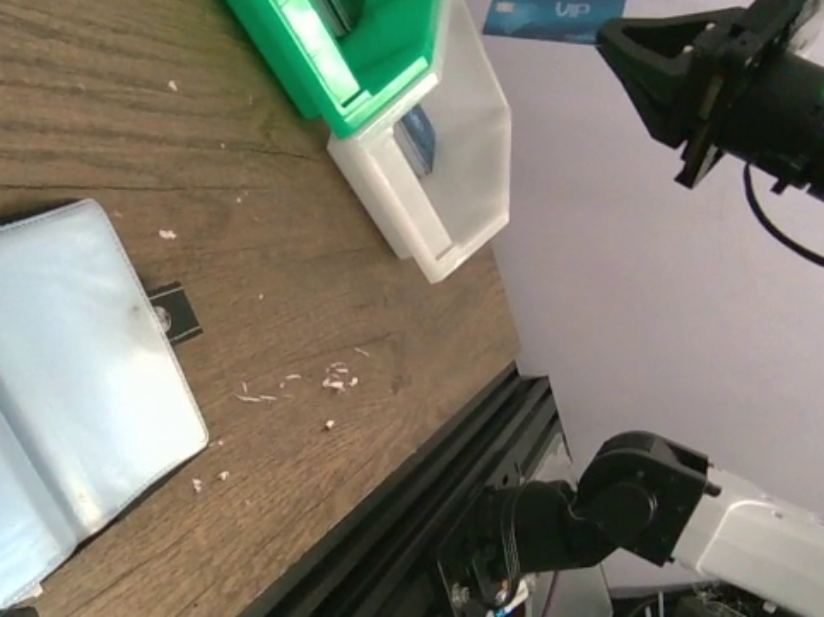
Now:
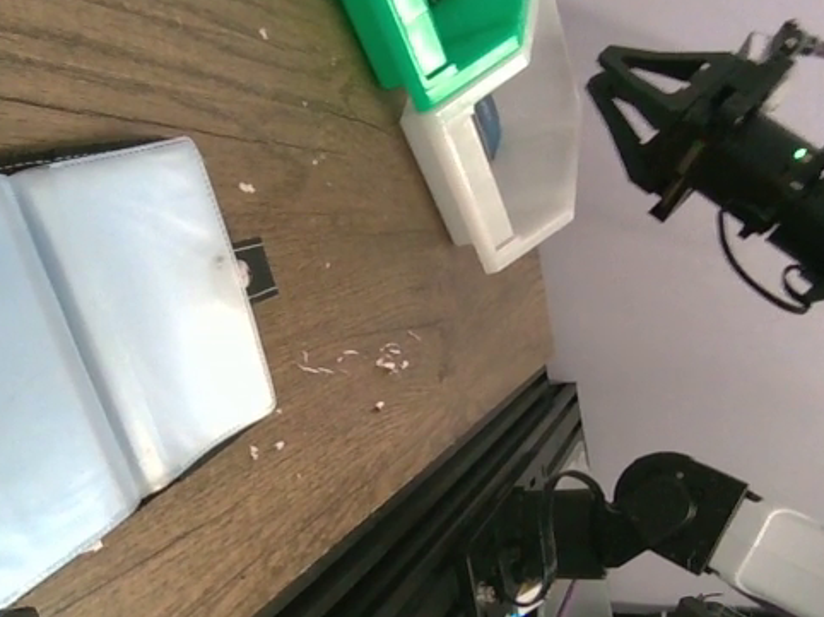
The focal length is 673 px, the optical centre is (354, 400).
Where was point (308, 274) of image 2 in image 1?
[241, 307]
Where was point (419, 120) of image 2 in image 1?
[342, 146]
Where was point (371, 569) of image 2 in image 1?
[336, 584]
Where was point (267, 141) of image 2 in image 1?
[185, 186]
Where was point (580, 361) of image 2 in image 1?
[551, 354]
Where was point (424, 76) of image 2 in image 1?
[340, 104]
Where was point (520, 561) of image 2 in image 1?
[495, 559]
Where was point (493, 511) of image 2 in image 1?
[463, 513]
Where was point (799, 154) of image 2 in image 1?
moved
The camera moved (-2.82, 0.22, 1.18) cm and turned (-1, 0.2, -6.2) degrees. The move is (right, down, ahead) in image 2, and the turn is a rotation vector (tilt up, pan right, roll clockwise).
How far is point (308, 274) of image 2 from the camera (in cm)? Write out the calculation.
Same point in image 1: (241, 307)
Lens distortion: small
Without the rotation = (241, 307) rotated by (1, -0.2, 6.2) degrees = (250, 283)
Shift in x = 250 - 308 = -58 px
Pixels from centre = 250 - 354 = -104 px
Depth = (focal length * move right - pixels from centre * move ahead) / shift = (673 * (-2.82) - (-104) * 1.18) / (-58) = (-1897.86 - (-122.72)) / (-58) = -1775.14 / (-58) = 30.6 cm
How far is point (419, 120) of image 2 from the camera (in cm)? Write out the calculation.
Same point in image 1: (342, 146)
Lens distortion: small
Without the rotation = (342, 146) rotated by (1, -0.2, 6.2) degrees = (368, 133)
Shift in x = 368 - 419 = -51 px
Pixels from centre = 368 - 354 = 14 px
Depth = (focal length * move right - pixels from centre * move ahead) / shift = (673 * (-2.82) - 14 * 1.18) / (-51) = (-1897.86 - 16.52) / (-51) = -1914.38 / (-51) = 37.5 cm
